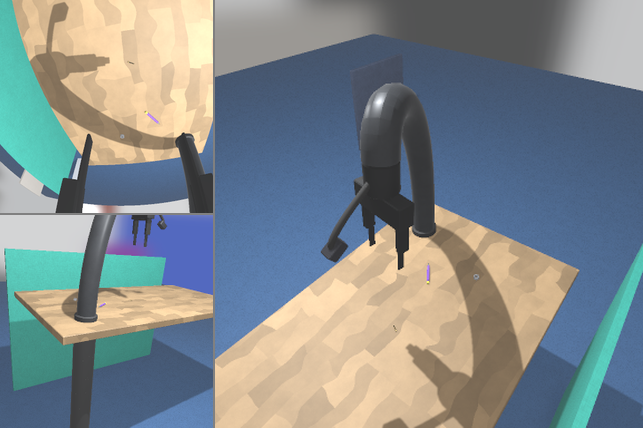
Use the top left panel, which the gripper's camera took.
Of the pen at (151, 117) and point (50, 57), the camera is farther from the pen at (151, 117).
The range from the camera to point (170, 63) is 351 millimeters.
The distance between the lens and point (78, 71) is 414 millimeters.
As the crow flies, point (170, 63) to point (87, 122) is 371 millimeters.
Point (210, 61) has a depth from the camera of 315 millimeters.
In camera coordinates, point (203, 13) has a depth of 241 millimeters.
In camera coordinates, point (201, 45) has a depth of 297 millimeters.
